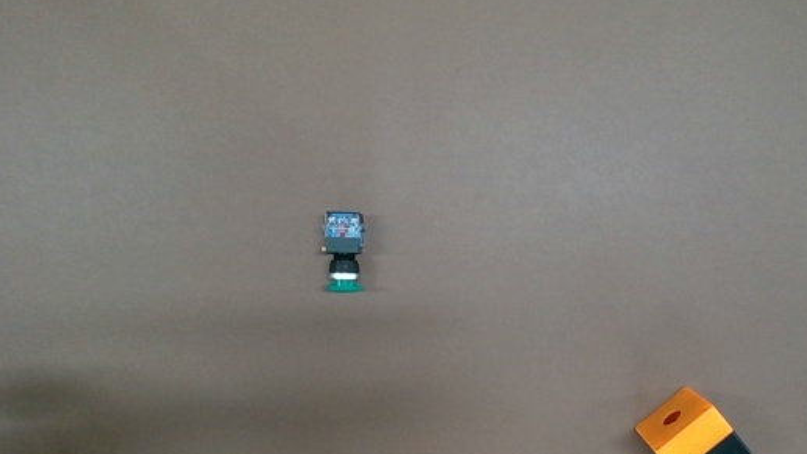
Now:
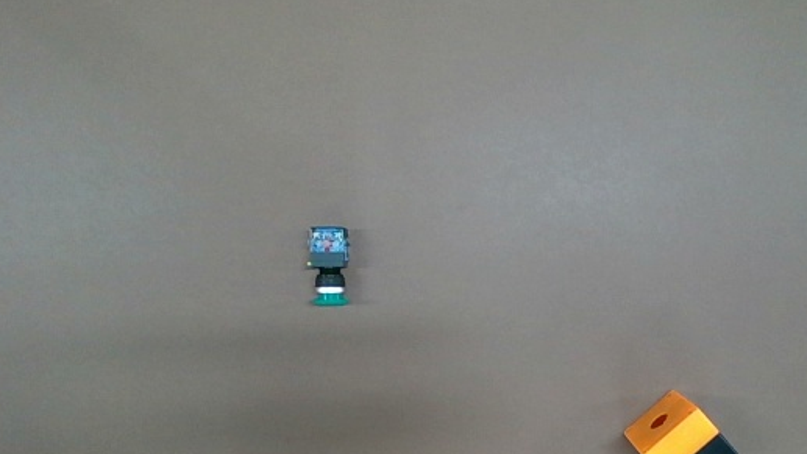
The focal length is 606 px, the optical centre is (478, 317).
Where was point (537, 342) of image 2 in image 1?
[552, 335]
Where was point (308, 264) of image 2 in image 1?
[322, 249]
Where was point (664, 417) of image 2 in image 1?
[677, 413]
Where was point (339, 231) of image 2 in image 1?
[355, 216]
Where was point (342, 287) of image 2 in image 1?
[356, 274]
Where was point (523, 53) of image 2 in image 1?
[547, 40]
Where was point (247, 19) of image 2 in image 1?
out of view
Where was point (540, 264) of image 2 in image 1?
[557, 256]
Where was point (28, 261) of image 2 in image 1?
[38, 238]
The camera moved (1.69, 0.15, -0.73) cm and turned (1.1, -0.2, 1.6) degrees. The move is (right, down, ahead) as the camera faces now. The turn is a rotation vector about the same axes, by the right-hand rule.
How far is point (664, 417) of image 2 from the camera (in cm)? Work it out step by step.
Same point in image 1: (677, 413)
Lens distortion: small
Corrected for the turn = (677, 413) rotated by (-1.1, 0.2, -1.6) degrees = (683, 419)
Parallax in x = 683 − 664 = 19 px
Pixels from centre = 683 − 478 = 205 px
Depth = (focal length × move right − pixels from centre × move ahead) / parallax = (606 × 1.69 − 205 × (-0.73)) / 19 = (1024.14 − (-149.65)) / 19 = 1173.79 / 19 = 61.8 cm
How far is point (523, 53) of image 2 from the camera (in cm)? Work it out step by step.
Same point in image 1: (547, 40)
Lens distortion: small
Corrected for the turn = (547, 40) rotated by (-1.1, 0.2, -1.6) degrees = (541, 52)
Parallax in x = 541 − 523 = 18 px
Pixels from centre = 541 − 478 = 63 px
Depth = (focal length × move right − pixels from centre × move ahead) / parallax = (606 × 1.69 − 63 × (-0.73)) / 18 = (1024.14 − (-45.99)) / 18 = 1070.13 / 18 = 59.5 cm
